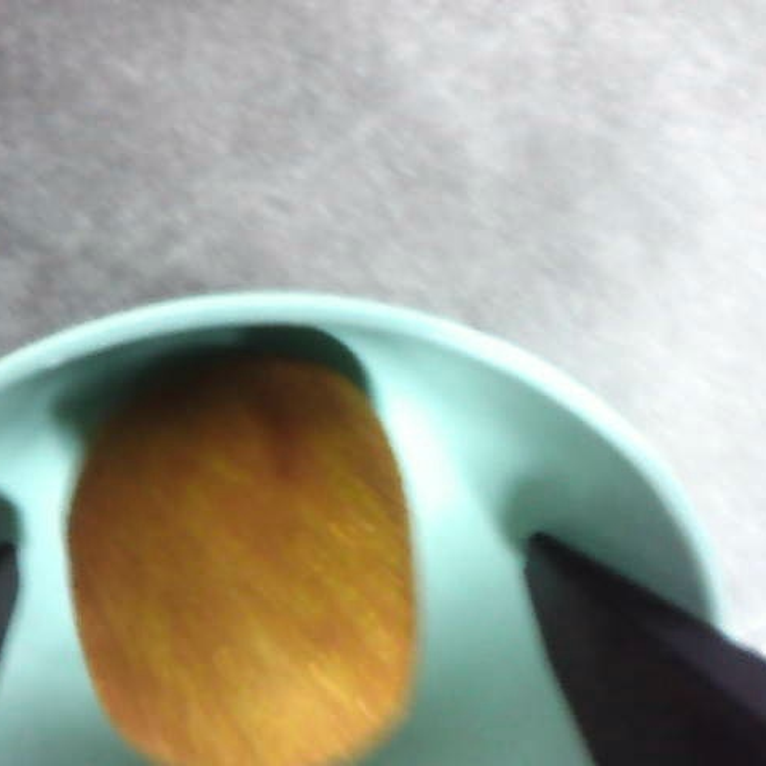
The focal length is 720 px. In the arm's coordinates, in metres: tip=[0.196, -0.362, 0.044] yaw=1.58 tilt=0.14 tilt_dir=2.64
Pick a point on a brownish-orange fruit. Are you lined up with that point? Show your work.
Brownish-orange fruit: at (240, 522)
Spot straight below the gripper: (281, 558)
Error right in the image ≈ -0.007 m
Error up in the image ≈ 0.016 m
Image right, in the arm's axes = (cos(yaw), sin(yaw)) = (cos(1.58), sin(1.58)) = (-0.009, 1.000)
Image up, in the arm's axes = (-sin(yaw), cos(yaw)) = (-1.000, -0.009)
Move = error right · image right + error up · image up = -0.007 · (-0.009, 1.000) + 0.016 · (-1.000, -0.009) = (-0.016, -0.007) m
New position = tip + move = (0.196, -0.362) + (-0.016, -0.007) = (0.180, -0.369) m
Length of the move = √((-0.016)² + (-0.007)²) = 0.017 m
Lined up (within 0.02 m)? 0.017 < 0.02, so yes
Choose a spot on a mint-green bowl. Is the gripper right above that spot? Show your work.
Mint-green bowl: at (509, 454)
Spot straight below the gripper: (281, 558)
Error right in the image ≈ 0.037 m
Error up in the image ≈ 0.019 m
Image right, in the arm's axes = (cos(yaw), sin(yaw)) = (cos(1.58), sin(1.58)) = (-0.009, 1.000)
Image up, in the arm's axes = (-sin(yaw), cos(yaw)) = (-1.000, -0.009)
Move = error right · image right + error up · image up = 0.037 · (-0.009, 1.000) + 0.019 · (-1.000, -0.009) = (-0.019, 0.037) m
New position = tip + move = (0.196, -0.362) + (-0.019, 0.037) = (0.177, -0.325) m
Length of the move = √((-0.019)² + 0.037²) = 0.042 m
Lined up (within 0.02 m)? 0.042 ≥ 0.02, so no
